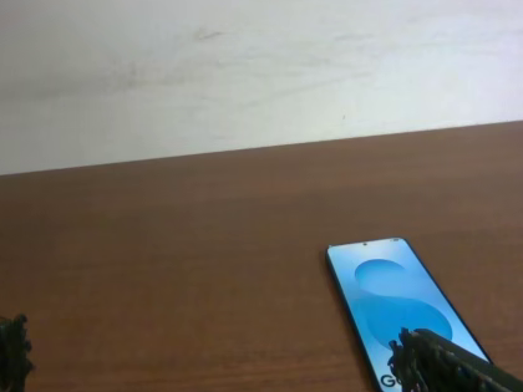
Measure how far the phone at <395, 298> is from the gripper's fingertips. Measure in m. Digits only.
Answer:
0.268
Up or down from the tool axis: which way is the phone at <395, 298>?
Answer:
down
